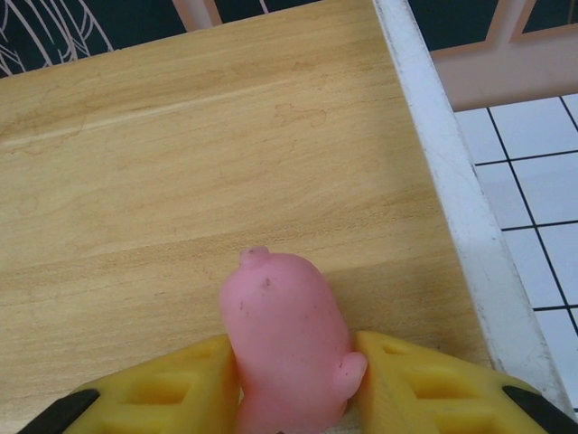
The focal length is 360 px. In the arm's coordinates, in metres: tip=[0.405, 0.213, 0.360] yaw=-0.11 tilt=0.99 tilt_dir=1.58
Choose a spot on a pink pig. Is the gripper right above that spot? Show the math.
Pink pig: at (302, 371)
Spot straight below the gripper: (296, 352)
Gap right in the image ≈ 0.004 m
Gap up in the image ≈ -0.007 m
Image right, in the arm's axes = (cos(yaw), sin(yaw)) = (cos(-0.11), sin(-0.11)) = (0.994, -0.110)
Image up, in the arm's axes = (-sin(yaw), cos(yaw)) = (0.110, 0.994)
Move = gap right · image right + gap up · image up = 0.004 · (0.994, -0.110) + (-0.007) · (0.110, 0.994) = (0.003, -0.007) m
Goal = tip + move = (0.405, 0.213) + (0.003, -0.007) = (0.408, 0.206) m
Length of the move = √(0.003² + (-0.007)²) = 0.008 m
Lined up (within 0.02 m)? 0.008 < 0.02, so yes
